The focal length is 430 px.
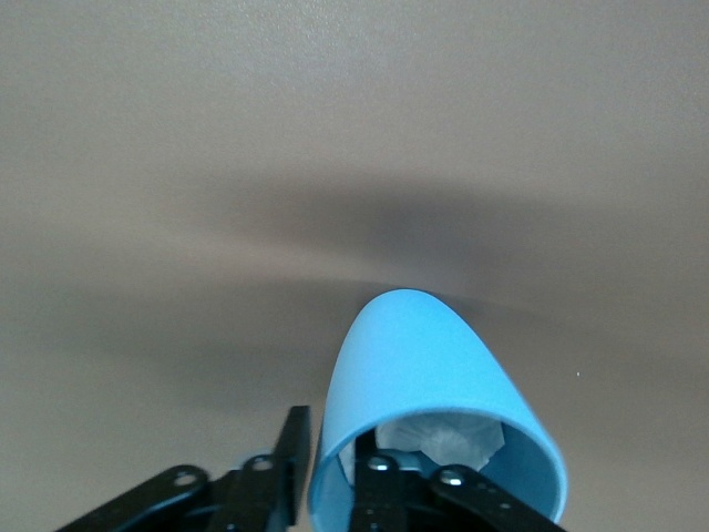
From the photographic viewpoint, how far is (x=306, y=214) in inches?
8.20

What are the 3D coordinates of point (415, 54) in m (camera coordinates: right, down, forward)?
(0.025, -0.093, 0.183)

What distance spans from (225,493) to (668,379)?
255 mm

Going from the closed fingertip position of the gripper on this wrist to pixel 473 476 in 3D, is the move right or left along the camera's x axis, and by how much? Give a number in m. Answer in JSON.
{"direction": "right", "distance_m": 0.040}

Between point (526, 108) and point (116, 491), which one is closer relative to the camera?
point (526, 108)

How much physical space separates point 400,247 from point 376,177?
37mm

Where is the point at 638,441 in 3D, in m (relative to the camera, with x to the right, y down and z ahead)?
(0.174, 0.106, 0.264)

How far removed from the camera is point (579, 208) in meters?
0.209

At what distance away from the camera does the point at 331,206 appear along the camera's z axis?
0.680ft

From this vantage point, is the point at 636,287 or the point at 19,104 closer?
the point at 19,104

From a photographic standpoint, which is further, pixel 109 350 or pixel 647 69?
pixel 109 350

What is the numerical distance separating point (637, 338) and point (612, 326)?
0.018 m

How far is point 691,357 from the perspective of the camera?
24.2 centimetres

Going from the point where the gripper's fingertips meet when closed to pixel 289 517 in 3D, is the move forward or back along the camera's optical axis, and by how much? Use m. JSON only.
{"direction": "back", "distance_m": 0.038}

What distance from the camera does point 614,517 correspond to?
0.287 metres

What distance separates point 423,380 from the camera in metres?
0.140

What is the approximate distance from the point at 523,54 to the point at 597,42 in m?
0.032

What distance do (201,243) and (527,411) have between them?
0.536ft

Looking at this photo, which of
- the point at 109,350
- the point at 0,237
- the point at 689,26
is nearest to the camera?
the point at 689,26

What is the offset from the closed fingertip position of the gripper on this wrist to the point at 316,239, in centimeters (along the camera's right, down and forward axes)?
(-1.0, -7.8, 4.9)

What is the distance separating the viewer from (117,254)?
21.4 centimetres

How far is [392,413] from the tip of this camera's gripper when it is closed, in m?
0.046

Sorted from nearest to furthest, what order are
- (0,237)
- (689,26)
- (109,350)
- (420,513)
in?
(420,513) < (689,26) < (0,237) < (109,350)

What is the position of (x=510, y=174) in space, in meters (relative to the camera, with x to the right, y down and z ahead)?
(0.072, -0.046, 0.203)

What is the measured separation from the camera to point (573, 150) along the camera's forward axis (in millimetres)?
199

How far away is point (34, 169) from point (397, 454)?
20.6 cm

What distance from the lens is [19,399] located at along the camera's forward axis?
245mm
